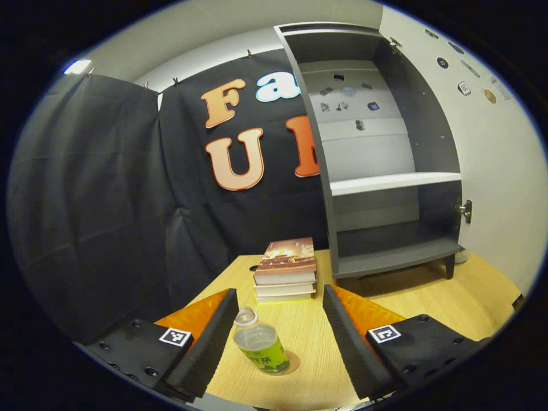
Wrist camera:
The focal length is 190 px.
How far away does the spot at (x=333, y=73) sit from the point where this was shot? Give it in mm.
About 521 millimetres.
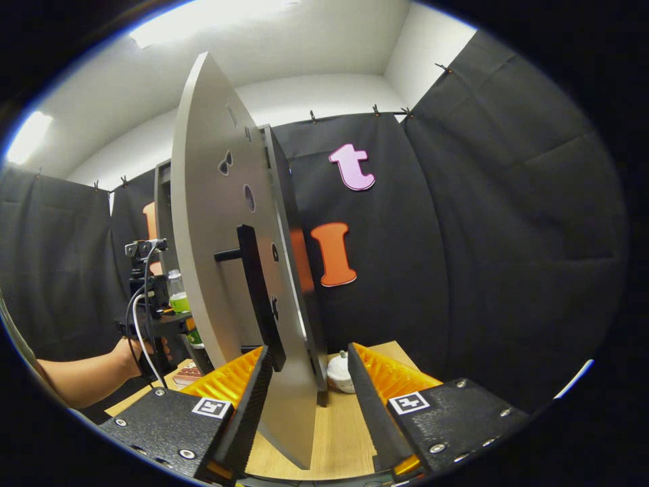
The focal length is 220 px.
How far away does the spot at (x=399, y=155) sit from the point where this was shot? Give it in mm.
About 1078 millimetres.
